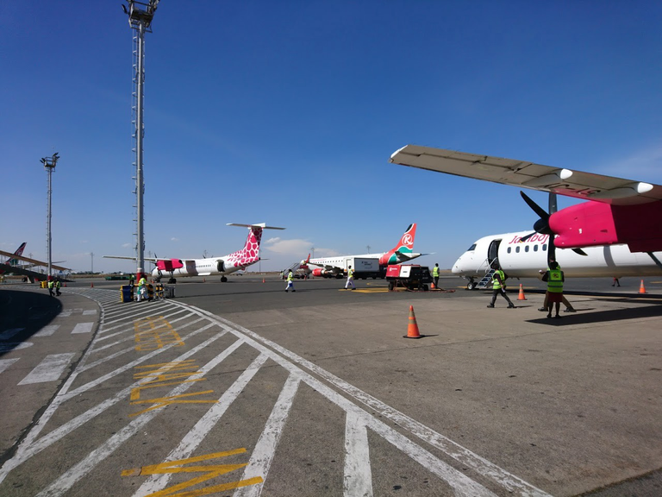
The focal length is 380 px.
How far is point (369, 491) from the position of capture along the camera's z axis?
2.88 m

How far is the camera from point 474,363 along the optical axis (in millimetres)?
6559

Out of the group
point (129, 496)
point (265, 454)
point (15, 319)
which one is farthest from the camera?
point (15, 319)

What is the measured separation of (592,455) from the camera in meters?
3.36

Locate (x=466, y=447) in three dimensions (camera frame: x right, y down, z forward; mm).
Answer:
(1260, 1845, 3549)

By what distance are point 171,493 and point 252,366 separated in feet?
12.4

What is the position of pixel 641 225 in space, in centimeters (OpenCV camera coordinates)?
(931, -68, 1145)

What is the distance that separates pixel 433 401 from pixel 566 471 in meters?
1.81

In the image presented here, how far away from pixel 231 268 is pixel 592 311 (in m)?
44.2

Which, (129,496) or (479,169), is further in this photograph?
(479,169)

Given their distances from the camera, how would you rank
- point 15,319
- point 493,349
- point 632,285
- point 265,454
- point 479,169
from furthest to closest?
point 632,285 → point 15,319 → point 479,169 → point 493,349 → point 265,454

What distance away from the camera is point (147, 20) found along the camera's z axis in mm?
24094

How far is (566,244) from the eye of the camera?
13.2 meters

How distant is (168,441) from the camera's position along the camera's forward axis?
12.6ft

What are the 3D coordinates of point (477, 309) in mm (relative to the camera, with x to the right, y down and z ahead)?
(5515, 2280, 14344)

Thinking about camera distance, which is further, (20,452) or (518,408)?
(518,408)

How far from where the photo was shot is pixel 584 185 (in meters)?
10.0

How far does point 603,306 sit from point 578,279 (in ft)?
87.0

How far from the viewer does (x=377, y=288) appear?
29469 millimetres

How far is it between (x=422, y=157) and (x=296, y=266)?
53648mm

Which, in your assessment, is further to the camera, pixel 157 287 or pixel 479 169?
pixel 157 287

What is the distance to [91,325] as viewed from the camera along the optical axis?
12586 millimetres

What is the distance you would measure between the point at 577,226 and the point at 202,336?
12376 mm
